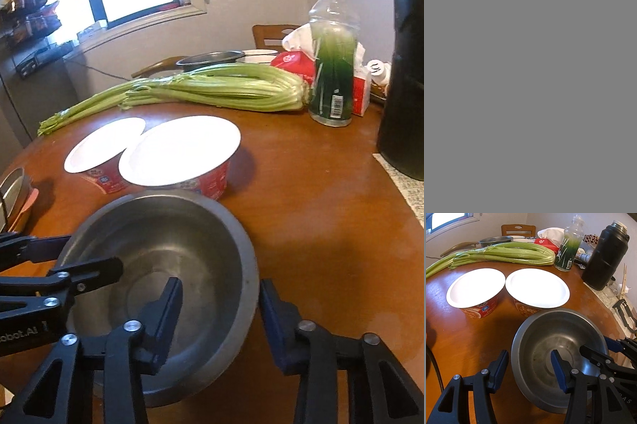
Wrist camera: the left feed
Estimate the camera's range to the spot at pixel <65, 290>. I need it in centimetres.
~9.0 centimetres
Given the spot at pixel <296, 385> and the spot at pixel <191, 184>, return the one closer to the camera.
the spot at pixel <296, 385>
Estimate the distance from the camera to the steel bowl at <168, 253>. I need it in centimetres.
~16.4 centimetres
How far does the spot at pixel <276, 124> lie from the point of view of this shot? I need it in centimetres.
~28.5 centimetres
So how far is the spot at pixel <65, 290> from the steel bowl at <168, 253>? I need it in centimetres.
~8.6 centimetres
Work out how far the spot at pixel <301, 175> is from the camera's viewpoint. I need it in centimetres.
~21.1 centimetres
How much is the distance from the spot at pixel <296, 385> to the spot at pixel <301, 175>? I need it in centimetres.
~18.8 centimetres
Depth reading at the spot at pixel <360, 351>? I need it in centimetres.
~5.5 centimetres
